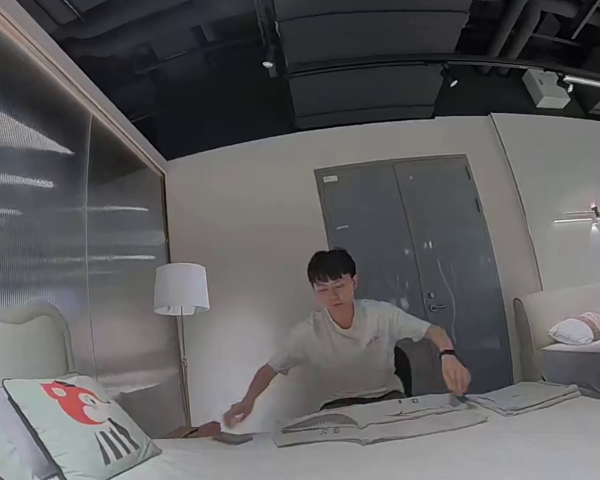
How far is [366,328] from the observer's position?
1505 mm

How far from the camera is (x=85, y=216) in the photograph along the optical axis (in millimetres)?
1891

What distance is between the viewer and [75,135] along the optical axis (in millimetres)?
1916

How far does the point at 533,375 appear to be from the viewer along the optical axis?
2405 mm

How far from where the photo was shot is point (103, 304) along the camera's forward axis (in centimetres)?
186.4

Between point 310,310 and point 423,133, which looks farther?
point 423,133

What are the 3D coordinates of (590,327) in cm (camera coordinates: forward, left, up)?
(208.6, -220.4, -50.4)

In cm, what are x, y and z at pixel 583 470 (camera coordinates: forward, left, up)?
(40.3, -50.9, -35.6)

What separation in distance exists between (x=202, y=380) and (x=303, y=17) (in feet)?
8.99

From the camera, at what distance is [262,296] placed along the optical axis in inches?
112.71

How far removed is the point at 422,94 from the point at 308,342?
252.0 cm

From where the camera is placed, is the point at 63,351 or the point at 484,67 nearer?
the point at 63,351

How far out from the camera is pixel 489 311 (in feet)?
9.04

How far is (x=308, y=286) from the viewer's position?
2.88 m

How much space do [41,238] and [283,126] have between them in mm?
2416

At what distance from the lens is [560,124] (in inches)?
127.79

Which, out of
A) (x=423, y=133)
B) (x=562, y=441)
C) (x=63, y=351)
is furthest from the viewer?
(x=423, y=133)

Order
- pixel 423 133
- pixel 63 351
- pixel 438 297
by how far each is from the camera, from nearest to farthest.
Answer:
pixel 63 351
pixel 438 297
pixel 423 133

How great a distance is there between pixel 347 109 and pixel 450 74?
3.242ft

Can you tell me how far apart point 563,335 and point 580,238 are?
1207mm

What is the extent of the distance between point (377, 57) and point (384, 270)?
5.531ft

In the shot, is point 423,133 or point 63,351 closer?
point 63,351

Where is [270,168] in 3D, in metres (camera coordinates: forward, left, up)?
(3.224, 0.253, 0.655)
